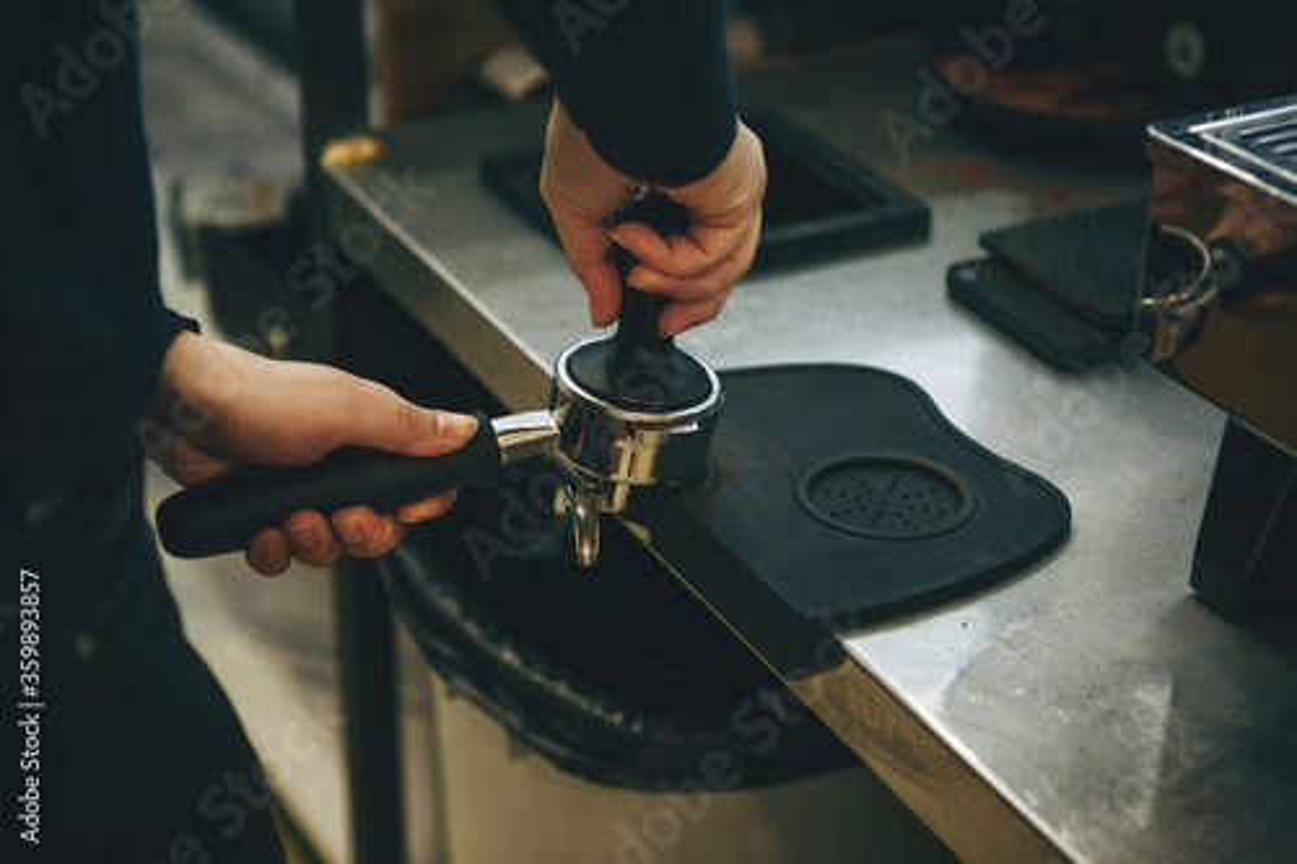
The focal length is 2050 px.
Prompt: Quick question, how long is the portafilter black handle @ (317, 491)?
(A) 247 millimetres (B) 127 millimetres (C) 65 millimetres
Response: (B)

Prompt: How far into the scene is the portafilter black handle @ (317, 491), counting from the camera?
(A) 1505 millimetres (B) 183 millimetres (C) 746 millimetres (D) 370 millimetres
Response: (C)

